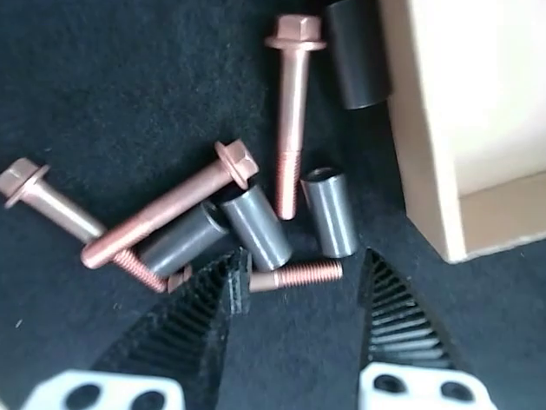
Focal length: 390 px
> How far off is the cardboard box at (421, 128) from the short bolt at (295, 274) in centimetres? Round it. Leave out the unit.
9
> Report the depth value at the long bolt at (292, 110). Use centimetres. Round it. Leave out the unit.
15
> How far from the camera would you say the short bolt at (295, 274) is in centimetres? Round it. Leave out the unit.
18
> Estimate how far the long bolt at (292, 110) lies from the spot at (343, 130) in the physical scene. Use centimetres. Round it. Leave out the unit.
3
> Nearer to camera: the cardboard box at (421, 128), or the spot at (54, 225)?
cardboard box at (421, 128)
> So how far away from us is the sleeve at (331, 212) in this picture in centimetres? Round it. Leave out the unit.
17
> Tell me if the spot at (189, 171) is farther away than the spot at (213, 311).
yes
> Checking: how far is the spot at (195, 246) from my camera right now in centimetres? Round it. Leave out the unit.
17
